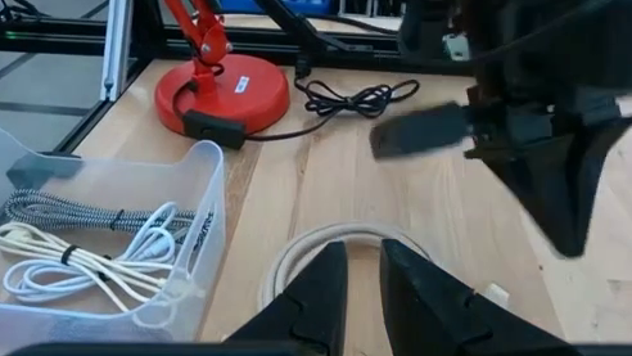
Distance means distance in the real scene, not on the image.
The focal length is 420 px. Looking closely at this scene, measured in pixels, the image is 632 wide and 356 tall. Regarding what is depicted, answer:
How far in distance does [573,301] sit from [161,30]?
1.772 feet

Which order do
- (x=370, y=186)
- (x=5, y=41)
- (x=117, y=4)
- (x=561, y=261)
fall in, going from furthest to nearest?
(x=5, y=41), (x=117, y=4), (x=370, y=186), (x=561, y=261)

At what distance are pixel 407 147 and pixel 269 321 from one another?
140 mm

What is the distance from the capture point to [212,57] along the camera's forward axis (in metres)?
0.42

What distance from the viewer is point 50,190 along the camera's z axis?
1.186 feet

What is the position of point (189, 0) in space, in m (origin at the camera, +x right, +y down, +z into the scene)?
(-0.121, -0.170, 0.400)

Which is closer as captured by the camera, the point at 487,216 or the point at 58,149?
the point at 487,216

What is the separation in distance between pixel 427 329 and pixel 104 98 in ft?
1.66

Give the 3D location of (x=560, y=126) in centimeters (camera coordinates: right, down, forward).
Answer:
(12.6, -2.6, 21.1)

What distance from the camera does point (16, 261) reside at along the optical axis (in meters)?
0.30

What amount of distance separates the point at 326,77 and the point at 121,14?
25.3 centimetres

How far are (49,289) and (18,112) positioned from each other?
2.29 meters

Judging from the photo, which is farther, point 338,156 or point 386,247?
point 338,156

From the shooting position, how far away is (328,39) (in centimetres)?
54.9

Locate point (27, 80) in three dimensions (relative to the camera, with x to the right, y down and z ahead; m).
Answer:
(-1.633, -0.552, 2.349)

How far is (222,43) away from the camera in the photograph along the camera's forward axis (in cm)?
42.8

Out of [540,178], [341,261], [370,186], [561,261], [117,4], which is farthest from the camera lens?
[117,4]

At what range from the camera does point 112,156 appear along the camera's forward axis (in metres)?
0.40

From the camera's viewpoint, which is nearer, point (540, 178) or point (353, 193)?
point (540, 178)

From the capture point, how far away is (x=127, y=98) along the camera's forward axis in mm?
486

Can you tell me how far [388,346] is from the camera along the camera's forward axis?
25.9cm

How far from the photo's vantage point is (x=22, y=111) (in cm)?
209.4

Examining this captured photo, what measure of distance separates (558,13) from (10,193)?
0.40 m
